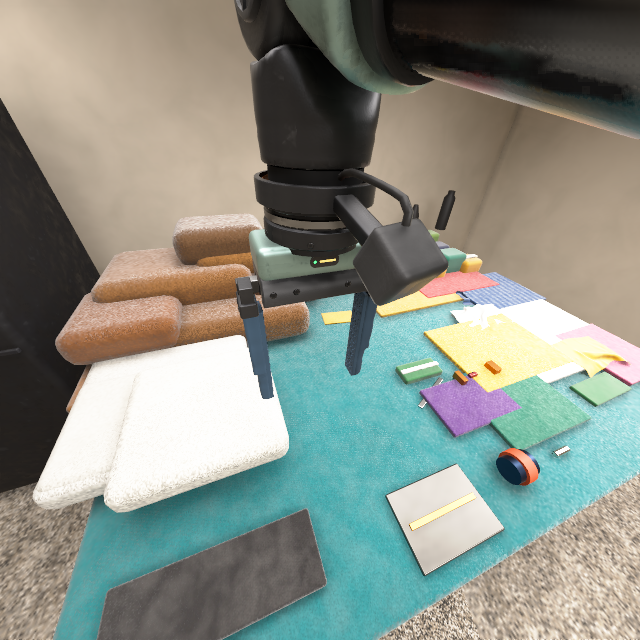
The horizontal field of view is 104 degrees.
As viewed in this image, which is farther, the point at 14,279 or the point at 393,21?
the point at 14,279

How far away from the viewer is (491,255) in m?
2.910

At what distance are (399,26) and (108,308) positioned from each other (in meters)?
1.147

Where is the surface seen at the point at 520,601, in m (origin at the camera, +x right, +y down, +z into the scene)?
(0.830, 1.165, 1.034)

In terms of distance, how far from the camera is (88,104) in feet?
4.860

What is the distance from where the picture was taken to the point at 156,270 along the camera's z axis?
1.014 meters

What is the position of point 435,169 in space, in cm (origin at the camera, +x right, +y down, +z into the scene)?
(114.4, -149.1, 247.5)

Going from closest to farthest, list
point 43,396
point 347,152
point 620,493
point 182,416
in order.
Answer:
point 347,152 < point 182,416 < point 43,396 < point 620,493

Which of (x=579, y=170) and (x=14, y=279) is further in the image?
(x=579, y=170)

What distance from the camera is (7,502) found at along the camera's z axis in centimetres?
123.8

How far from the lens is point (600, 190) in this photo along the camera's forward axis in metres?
1.984

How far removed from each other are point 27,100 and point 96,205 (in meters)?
0.560

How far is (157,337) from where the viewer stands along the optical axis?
0.869 metres

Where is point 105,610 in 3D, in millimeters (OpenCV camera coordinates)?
(-409, 553, 476)

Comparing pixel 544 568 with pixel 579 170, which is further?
pixel 579 170

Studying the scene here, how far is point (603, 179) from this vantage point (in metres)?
1.958

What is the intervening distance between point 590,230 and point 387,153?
1.815 metres

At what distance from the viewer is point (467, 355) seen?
3.455 feet

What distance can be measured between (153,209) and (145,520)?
79.61 inches

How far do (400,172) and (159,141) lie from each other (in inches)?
77.91

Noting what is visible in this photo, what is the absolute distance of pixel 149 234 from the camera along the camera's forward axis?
1973mm

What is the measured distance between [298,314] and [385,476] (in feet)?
2.102

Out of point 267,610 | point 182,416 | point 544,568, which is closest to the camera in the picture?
point 267,610
